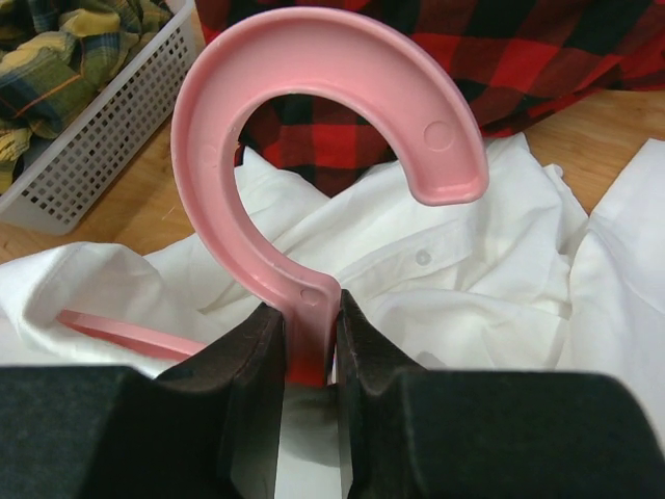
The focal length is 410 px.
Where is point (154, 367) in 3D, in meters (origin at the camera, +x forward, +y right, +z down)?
(0.142, -0.062, 0.043)

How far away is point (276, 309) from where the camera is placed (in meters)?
0.119

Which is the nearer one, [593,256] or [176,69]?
[593,256]

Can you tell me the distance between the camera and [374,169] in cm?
38.8

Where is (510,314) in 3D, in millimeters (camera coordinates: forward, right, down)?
(304, 137, 51)

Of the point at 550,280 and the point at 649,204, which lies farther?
the point at 649,204

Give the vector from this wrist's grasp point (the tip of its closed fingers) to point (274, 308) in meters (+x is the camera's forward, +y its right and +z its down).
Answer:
(-0.030, -0.010, -0.001)

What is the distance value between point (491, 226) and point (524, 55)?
0.457 ft

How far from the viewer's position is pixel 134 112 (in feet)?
1.499

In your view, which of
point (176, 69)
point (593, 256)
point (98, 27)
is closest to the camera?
point (593, 256)

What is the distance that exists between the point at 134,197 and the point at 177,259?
18.6 cm

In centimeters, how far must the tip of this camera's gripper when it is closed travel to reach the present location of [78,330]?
9.5

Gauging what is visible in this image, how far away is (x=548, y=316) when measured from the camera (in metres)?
0.302

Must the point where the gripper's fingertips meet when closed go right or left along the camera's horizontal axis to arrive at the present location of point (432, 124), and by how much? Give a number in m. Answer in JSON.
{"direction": "right", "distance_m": 0.029}

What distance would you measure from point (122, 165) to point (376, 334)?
0.479 m

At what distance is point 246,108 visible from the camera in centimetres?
9.5

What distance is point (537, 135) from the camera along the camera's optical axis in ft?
1.339

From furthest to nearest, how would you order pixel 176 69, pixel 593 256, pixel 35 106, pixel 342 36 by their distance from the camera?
1. pixel 176 69
2. pixel 35 106
3. pixel 593 256
4. pixel 342 36

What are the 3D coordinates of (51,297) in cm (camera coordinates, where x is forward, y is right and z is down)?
(16.7, -11.6, 2.1)

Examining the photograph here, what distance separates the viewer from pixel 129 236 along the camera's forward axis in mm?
447

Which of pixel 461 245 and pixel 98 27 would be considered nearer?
pixel 461 245

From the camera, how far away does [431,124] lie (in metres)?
0.087

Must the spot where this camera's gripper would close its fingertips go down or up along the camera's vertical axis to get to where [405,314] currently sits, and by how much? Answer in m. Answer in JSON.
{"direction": "down", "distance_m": 0.032}

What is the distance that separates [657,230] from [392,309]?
0.242 m

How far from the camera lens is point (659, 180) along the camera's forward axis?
36.0 cm

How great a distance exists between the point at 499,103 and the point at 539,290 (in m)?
0.158
